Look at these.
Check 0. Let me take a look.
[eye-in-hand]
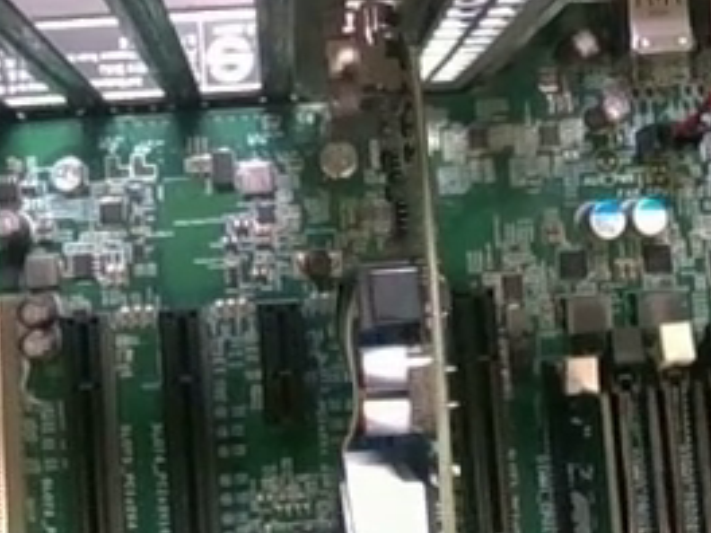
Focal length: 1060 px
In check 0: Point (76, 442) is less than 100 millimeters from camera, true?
no
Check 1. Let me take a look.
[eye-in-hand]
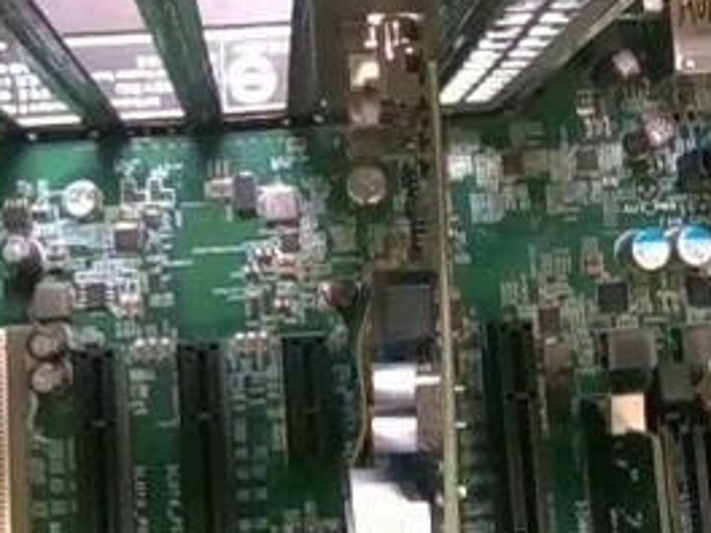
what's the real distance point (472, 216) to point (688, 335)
approximately 50 millimeters
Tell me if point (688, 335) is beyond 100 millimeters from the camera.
yes
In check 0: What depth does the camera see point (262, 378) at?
approximately 223 millimeters
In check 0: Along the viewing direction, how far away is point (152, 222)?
approximately 227 millimeters
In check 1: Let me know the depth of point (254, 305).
approximately 216 millimeters
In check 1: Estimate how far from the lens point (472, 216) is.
approximately 220 millimeters
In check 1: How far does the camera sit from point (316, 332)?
approximately 215 millimeters
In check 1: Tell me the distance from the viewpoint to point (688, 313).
approximately 222 millimeters
